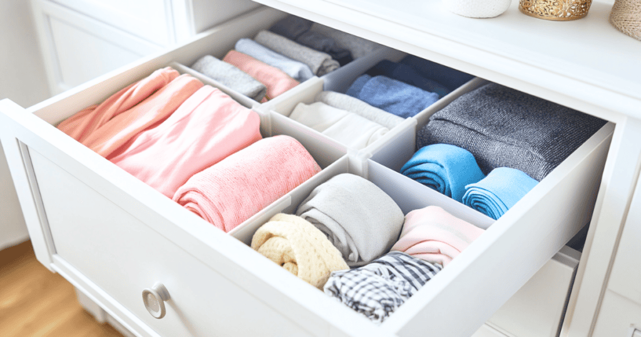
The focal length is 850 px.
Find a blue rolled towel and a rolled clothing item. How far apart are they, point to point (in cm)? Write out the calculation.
Blue rolled towel: pixel (392, 96), depth ≈ 125.3 cm
Rolled clothing item: pixel (510, 129), depth ≈ 112.0 cm
Offset across the image ≈ 15.5 cm
Depth offset = 125.3 − 112.0 = 13.3 cm
Straight-line distance = √(offset across the image² + depth offset²) = √(15.5² + 13.3²) = 20.4 cm
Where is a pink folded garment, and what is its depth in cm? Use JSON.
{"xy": [190, 140], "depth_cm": 110.4}
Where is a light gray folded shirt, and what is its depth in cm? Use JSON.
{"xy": [353, 217], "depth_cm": 99.0}
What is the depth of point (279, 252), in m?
0.95
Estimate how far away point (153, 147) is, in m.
1.11
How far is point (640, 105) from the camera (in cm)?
88.1
